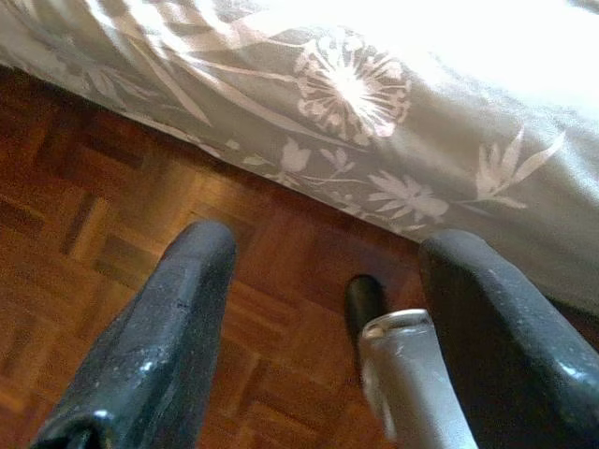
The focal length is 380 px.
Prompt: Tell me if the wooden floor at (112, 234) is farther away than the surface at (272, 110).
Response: Yes

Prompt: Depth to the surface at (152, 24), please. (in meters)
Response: 0.271 m

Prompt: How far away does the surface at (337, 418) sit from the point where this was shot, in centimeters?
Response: 65.1 cm

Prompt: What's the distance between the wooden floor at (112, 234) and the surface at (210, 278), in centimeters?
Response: 69.7 cm

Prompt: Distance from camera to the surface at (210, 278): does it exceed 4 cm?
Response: Yes

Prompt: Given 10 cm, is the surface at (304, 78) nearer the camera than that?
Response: No

